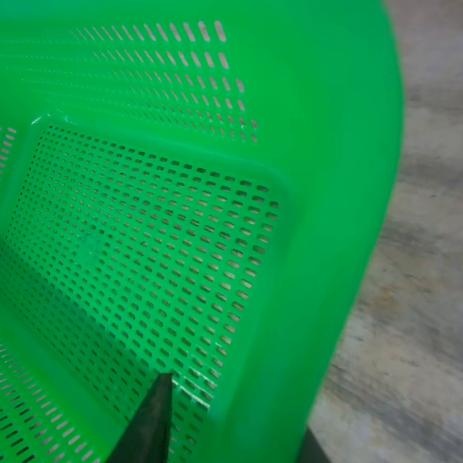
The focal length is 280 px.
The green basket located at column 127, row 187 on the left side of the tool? Yes.
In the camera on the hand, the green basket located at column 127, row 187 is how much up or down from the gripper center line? Up by 2.3 cm.
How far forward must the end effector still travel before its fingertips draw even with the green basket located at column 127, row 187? 14.7 cm.
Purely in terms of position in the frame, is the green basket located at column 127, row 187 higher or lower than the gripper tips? Higher.
